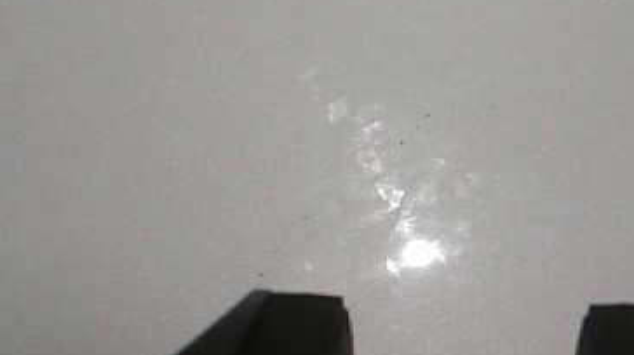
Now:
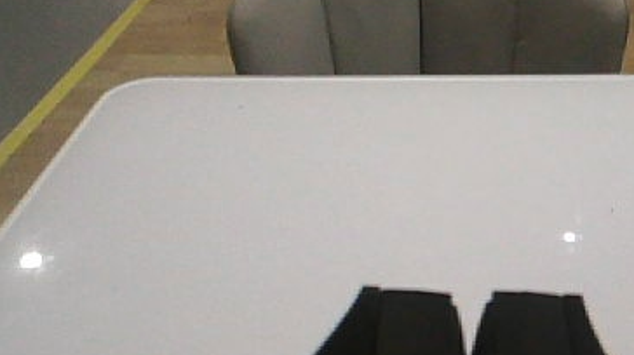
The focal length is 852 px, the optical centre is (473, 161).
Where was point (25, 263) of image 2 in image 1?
out of view
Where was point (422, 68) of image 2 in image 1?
out of view
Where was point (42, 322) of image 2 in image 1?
out of view
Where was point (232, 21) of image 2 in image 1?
out of view
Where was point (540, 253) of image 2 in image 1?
out of view
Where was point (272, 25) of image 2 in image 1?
out of view
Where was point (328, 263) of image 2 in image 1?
out of view
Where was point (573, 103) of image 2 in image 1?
out of view
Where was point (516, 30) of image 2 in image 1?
out of view
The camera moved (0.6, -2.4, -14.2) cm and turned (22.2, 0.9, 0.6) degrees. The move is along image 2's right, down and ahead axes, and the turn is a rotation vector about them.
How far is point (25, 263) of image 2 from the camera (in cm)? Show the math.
Match in image 1: out of view, so can't triangulate
Depth ~ 61.6 cm
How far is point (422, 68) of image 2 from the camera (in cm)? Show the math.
Match in image 1: out of view, so can't triangulate
Depth ~ 114.9 cm
